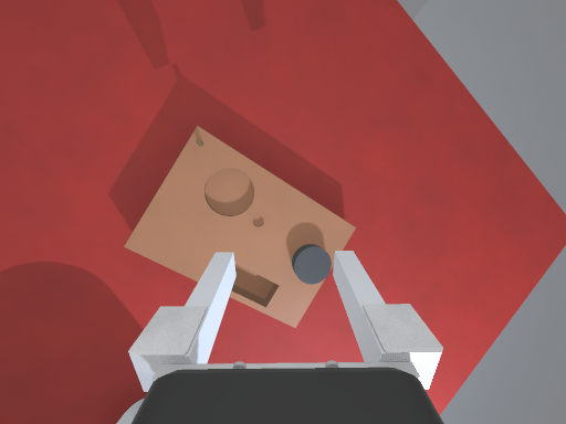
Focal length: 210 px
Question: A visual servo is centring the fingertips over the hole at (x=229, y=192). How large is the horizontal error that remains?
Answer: 0.070m

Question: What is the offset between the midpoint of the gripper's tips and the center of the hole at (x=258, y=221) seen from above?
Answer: 0.027m

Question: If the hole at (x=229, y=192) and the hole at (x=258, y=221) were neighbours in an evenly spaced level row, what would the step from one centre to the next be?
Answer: 0.043m

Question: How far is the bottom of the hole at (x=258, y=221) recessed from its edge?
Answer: 0.004m

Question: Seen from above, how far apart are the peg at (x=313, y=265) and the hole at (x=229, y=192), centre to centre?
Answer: 0.119m

